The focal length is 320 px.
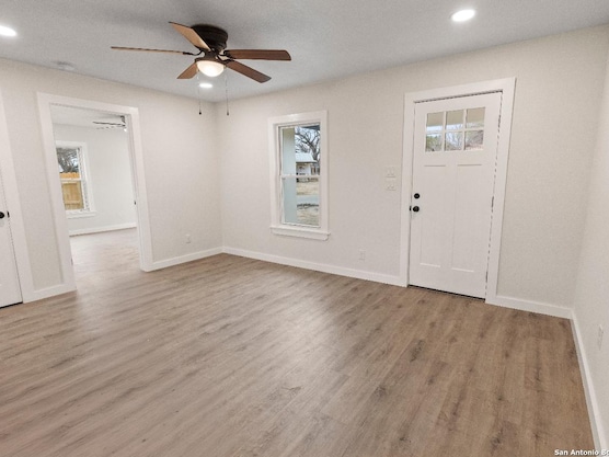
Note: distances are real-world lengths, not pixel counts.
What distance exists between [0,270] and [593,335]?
17.0 ft

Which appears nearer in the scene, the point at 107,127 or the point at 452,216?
the point at 452,216

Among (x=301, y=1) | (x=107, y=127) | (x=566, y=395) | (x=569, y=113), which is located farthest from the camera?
(x=107, y=127)

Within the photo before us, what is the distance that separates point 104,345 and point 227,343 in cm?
98

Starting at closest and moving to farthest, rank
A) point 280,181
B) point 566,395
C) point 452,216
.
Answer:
point 566,395, point 452,216, point 280,181

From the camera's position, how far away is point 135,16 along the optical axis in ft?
8.07

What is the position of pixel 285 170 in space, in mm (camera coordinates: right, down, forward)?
(-282, -886, 4849)

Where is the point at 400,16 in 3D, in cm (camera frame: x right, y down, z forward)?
(74, -161, 237)

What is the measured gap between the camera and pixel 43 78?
11.8ft

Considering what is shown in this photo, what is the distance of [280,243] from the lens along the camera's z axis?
4.90 m

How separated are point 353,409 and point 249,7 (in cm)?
274

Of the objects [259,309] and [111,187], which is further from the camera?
[111,187]

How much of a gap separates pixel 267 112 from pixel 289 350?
11.5 feet

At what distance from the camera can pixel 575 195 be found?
2.63m

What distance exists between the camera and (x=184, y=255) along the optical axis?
513 centimetres

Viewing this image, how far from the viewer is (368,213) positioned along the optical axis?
3919mm

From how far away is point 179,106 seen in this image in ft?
15.9

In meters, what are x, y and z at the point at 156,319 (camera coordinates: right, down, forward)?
(-1.40, 0.86, 3.09)

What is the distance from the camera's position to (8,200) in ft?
11.3

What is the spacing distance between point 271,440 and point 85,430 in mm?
1001

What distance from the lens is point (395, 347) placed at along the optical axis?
7.97 ft

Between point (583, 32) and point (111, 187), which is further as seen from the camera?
point (111, 187)

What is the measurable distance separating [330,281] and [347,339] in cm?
148
